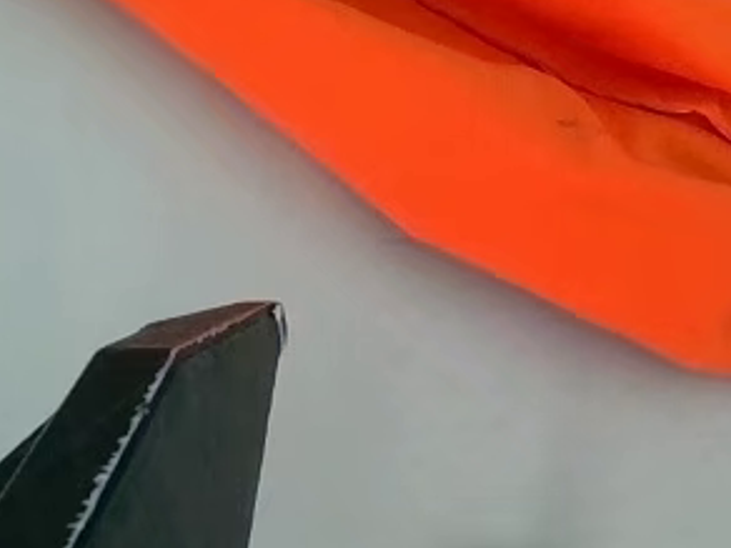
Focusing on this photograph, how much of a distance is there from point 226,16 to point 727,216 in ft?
0.36

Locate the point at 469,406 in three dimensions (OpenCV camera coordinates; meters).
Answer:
(0.022, 0.028, 0.212)

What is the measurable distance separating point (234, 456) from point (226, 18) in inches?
4.90

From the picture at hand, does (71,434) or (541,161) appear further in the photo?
(541,161)

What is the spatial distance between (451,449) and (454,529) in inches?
0.65

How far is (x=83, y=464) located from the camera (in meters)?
0.07

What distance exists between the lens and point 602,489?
0.709ft

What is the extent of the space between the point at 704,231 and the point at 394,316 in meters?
0.07

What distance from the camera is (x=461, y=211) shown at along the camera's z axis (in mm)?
202

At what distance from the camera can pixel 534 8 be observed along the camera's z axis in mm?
211

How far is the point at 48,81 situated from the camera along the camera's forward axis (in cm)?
20.1

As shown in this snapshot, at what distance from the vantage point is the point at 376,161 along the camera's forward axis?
20.0cm

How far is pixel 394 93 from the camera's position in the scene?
0.20 m

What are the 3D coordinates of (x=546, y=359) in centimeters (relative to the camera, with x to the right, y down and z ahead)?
(4.2, 2.0, 22.5)

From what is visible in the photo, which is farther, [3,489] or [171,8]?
[171,8]

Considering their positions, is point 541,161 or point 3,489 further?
point 541,161

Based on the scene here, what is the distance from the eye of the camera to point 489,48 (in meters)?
0.22

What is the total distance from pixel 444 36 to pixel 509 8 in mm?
15

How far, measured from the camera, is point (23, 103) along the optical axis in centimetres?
19.8

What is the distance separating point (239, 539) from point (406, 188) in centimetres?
12.1

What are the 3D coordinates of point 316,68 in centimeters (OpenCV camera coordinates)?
(-0.9, -4.0, 19.7)
